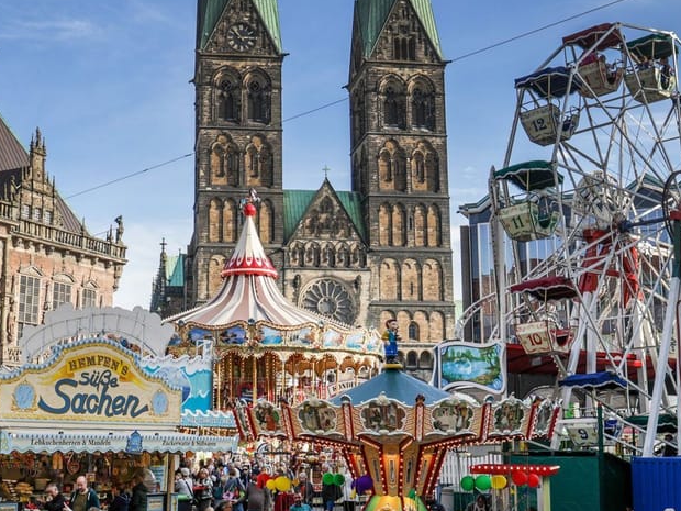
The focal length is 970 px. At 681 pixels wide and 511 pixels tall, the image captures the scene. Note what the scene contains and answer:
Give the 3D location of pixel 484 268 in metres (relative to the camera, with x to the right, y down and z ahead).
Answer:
(11.17, 1.09, 77.60)

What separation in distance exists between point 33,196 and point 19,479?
31897 millimetres

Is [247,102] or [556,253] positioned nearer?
[556,253]

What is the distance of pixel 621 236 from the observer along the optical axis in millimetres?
28400

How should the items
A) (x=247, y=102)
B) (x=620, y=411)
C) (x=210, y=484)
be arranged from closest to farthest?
(x=210, y=484) < (x=620, y=411) < (x=247, y=102)

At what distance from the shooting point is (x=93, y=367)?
61.5ft

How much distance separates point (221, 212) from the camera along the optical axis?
7045 cm

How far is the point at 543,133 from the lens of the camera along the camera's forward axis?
30.2 m

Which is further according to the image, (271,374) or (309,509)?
(271,374)

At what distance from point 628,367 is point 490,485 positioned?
2159 centimetres

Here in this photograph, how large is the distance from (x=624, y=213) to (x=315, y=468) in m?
11.2

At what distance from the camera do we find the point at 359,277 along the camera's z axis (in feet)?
233

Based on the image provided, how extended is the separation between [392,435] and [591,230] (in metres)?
17.1

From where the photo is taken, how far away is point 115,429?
18791 mm

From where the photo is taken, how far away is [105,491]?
19.9 m

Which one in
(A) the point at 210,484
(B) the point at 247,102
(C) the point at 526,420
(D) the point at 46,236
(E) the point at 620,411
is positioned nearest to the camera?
(C) the point at 526,420

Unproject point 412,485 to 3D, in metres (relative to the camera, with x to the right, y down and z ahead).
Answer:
(1.03, 3.34, 14.11)

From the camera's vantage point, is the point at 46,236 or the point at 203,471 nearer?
the point at 203,471

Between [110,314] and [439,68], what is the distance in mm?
56149

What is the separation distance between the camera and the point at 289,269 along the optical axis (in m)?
70.2

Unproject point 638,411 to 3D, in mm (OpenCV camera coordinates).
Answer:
(9513, 5051, 32273)

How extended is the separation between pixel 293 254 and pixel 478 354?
1667 inches

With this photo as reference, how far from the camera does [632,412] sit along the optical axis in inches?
1210
